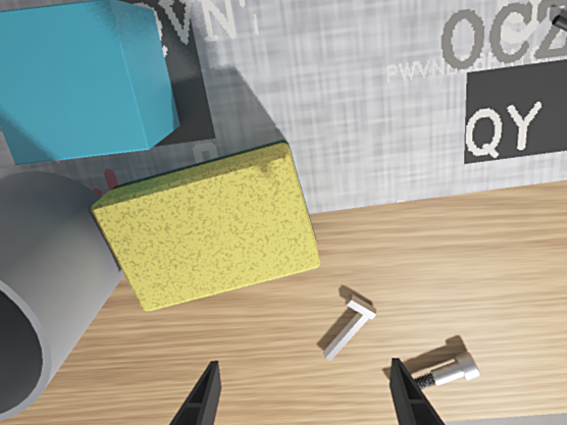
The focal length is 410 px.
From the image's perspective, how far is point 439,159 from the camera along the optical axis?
20.3 cm

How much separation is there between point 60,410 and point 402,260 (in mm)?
233

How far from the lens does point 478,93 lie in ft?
0.626

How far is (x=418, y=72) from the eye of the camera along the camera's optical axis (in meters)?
0.188

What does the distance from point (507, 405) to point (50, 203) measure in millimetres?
298

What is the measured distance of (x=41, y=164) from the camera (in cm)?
20.6

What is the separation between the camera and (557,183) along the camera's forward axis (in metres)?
0.209

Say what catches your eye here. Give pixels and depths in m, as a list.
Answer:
- block (73, 77): 0.144 m
- bolt (450, 371): 0.242 m
- sponge (210, 226): 0.187 m
- hex key (352, 325): 0.236 m

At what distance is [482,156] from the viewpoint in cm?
20.2

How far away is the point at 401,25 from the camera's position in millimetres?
181

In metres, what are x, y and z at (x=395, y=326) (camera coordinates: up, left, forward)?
(-0.069, -0.068, 0.243)

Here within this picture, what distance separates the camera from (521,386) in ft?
0.858

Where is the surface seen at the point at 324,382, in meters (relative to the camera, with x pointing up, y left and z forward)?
(-0.109, -0.027, 0.260)
